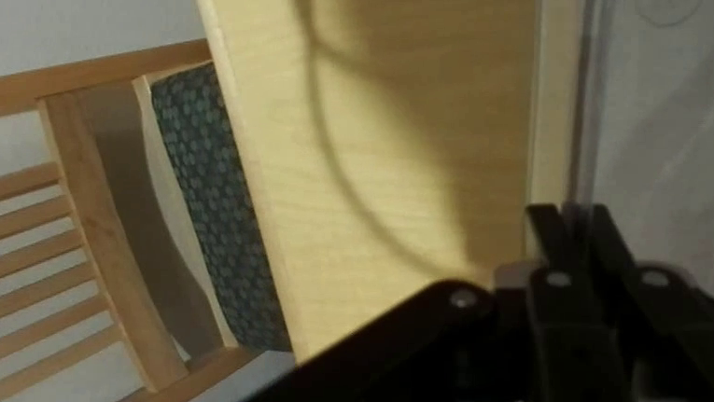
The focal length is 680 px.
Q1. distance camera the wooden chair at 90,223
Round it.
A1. The wooden chair at 90,223 has a depth from the camera of 0.95 metres.

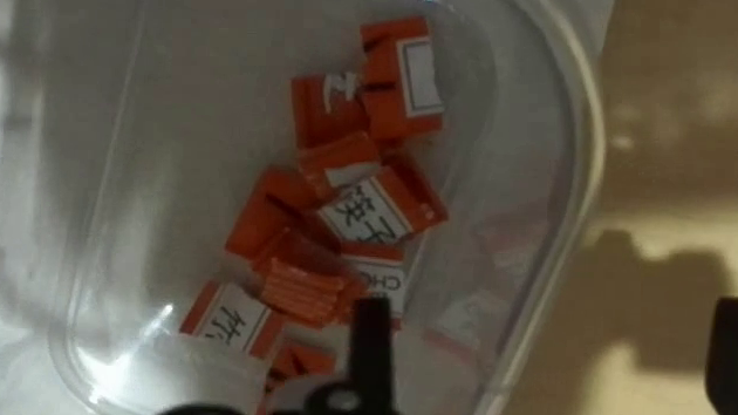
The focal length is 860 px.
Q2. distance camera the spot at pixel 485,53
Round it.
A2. The spot at pixel 485,53 has a depth from the camera of 0.22 metres.

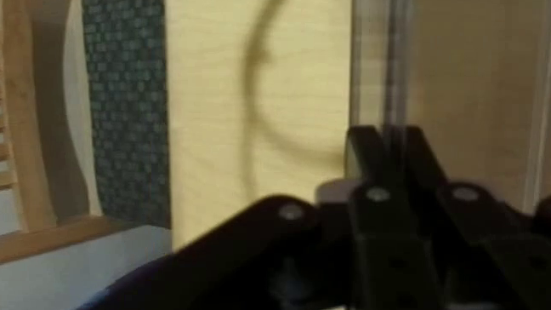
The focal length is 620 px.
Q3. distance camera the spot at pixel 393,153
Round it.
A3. The spot at pixel 393,153 has a depth from the camera of 0.16 metres.

